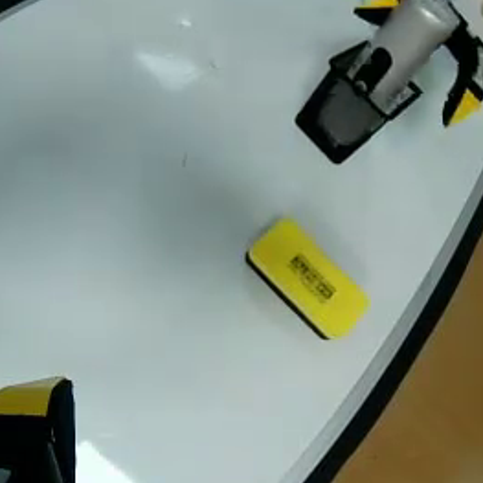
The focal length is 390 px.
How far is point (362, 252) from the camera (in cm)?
38.5
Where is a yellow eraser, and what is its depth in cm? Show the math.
Location: (289, 258)
Opposite edges: (262, 235), (353, 325)
Apparent size = sqrt((353 - 262)**2 + (325 - 235)**2) = 128 px
Actual size ~ 11.1 cm
Depth = focal length * actual size / apparent size = 390 * 11.1 / 128 = 33.8 cm
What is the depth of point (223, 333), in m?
0.307
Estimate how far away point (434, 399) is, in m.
1.231
